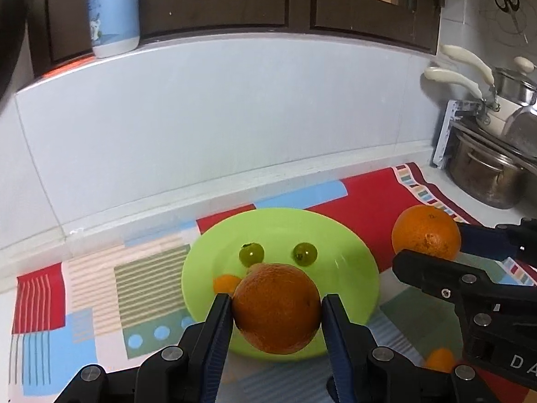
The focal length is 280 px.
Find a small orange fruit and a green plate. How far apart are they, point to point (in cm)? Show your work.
Small orange fruit: at (276, 302), depth ≈ 10.1 cm
Green plate: at (345, 269), depth ≈ 31.4 cm
Offset across the image ≈ 8.0 cm
Depth offset = 31.4 - 10.1 = 21.3 cm
Straight-line distance = sqrt(offset across the image^2 + depth offset^2) = sqrt(8.0^2 + 21.3^2) = 22.8 cm
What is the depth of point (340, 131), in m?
0.42
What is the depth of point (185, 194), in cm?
35.9
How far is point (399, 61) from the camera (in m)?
0.38
